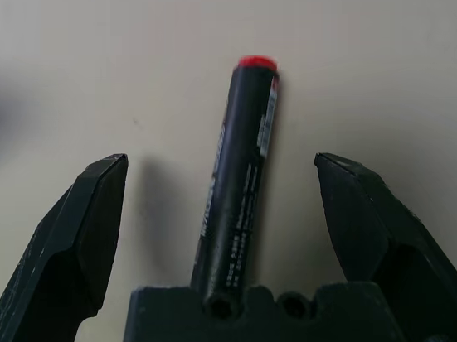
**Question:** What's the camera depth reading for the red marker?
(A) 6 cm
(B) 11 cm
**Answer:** B

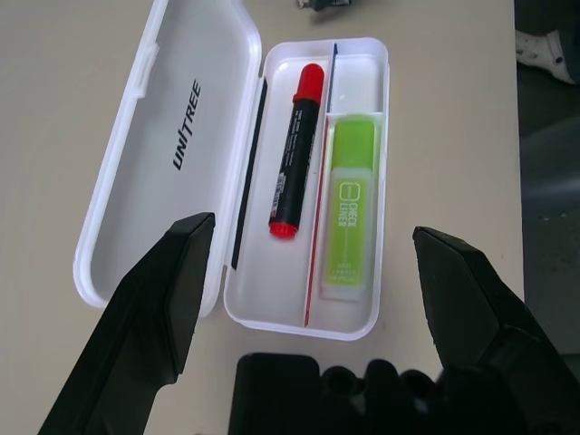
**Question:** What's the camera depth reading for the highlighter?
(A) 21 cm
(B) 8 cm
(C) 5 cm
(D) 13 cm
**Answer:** A

